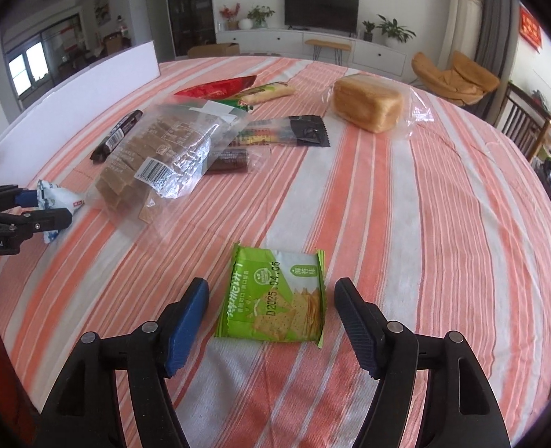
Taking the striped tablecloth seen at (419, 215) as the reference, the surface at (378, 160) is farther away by four centimetres.
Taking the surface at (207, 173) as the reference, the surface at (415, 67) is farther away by one hundred four centimetres.
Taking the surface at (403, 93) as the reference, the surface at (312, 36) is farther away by one hundred sixty-seven centimetres.
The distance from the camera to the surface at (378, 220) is fifteen centimetres.
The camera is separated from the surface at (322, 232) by fourteen centimetres.
